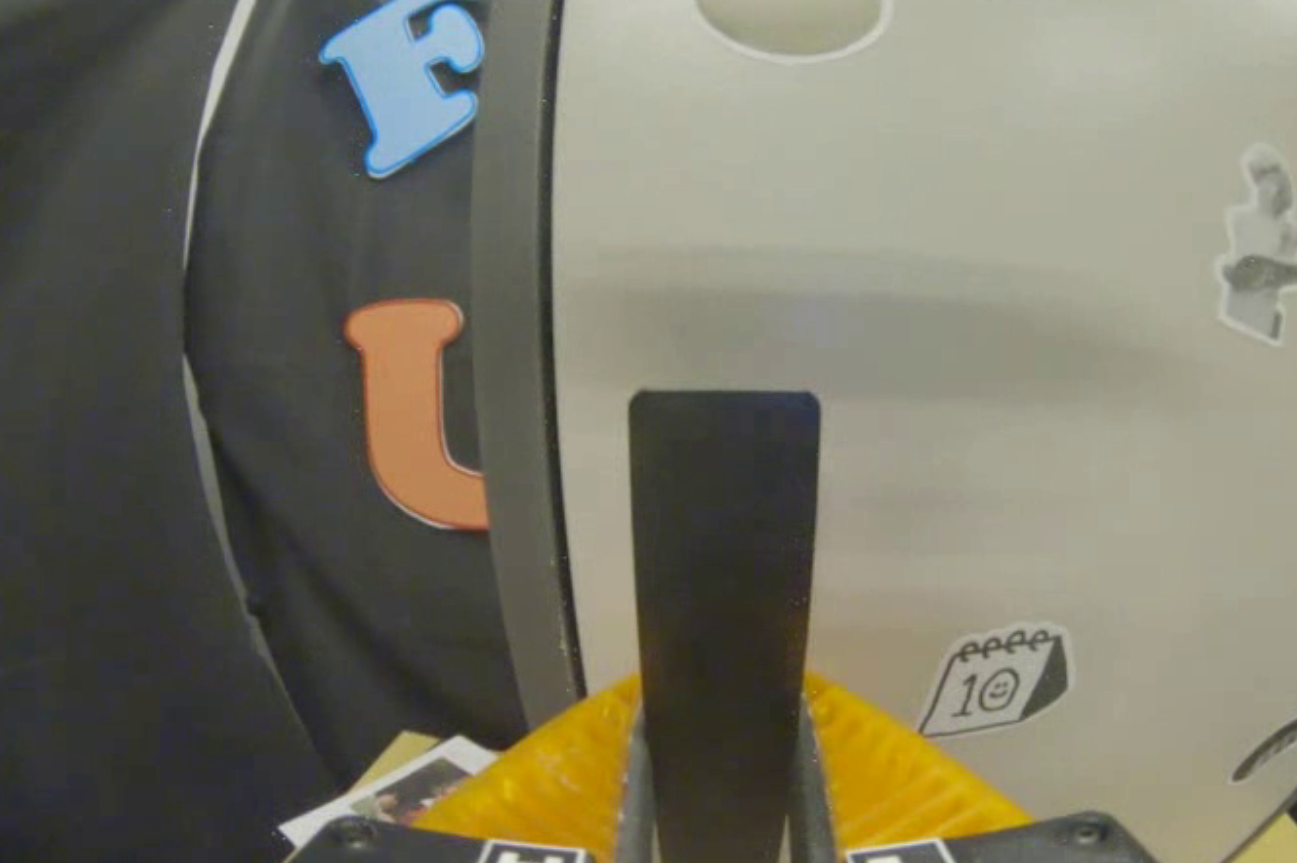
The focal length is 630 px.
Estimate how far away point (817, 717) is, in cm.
11.6
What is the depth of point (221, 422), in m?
0.656
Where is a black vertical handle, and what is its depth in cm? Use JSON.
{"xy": [721, 442], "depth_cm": 10.3}
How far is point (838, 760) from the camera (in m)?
0.098
